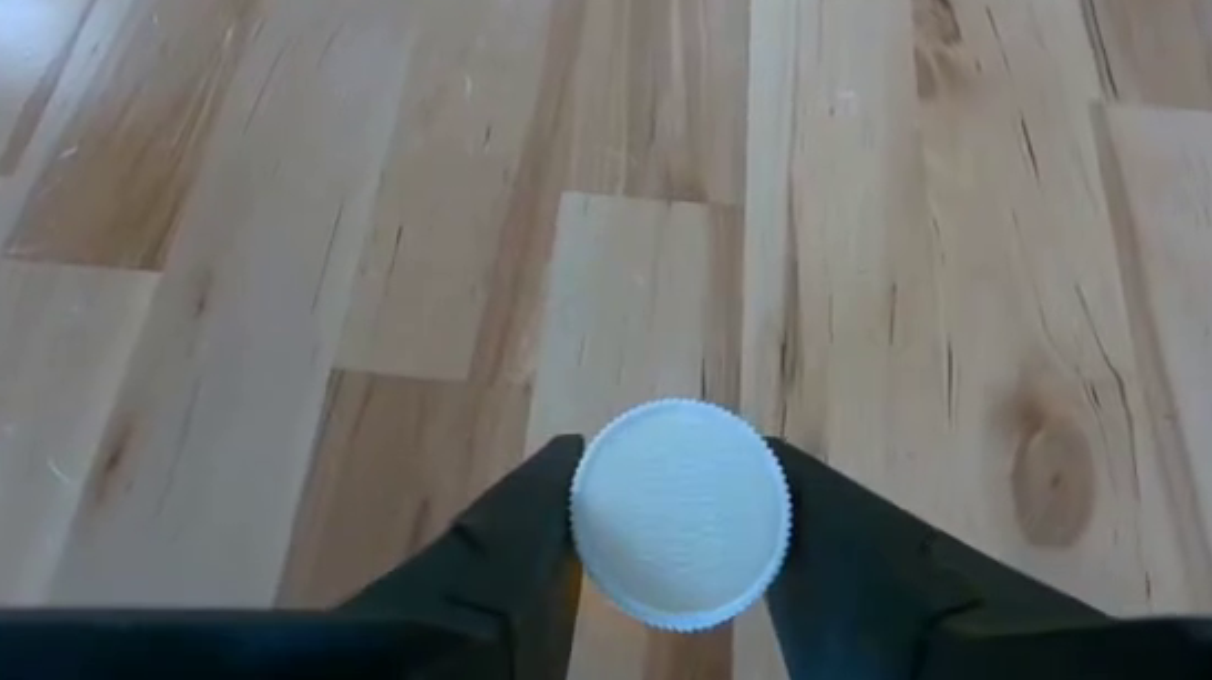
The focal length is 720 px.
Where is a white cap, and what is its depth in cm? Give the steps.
Location: (681, 503)
Endpoints: (601, 433), (760, 593)
Apparent size = sqrt((760 - 601)^2 + (593 - 433)^2) = 226 px
Physical size ≈ 2.6 cm
Depth = focal length * physical size / apparent size = 720 * 2.6 / 226 = 8.3 cm
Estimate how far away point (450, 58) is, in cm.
18.8
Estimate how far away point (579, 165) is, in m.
0.176
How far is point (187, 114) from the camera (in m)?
0.180
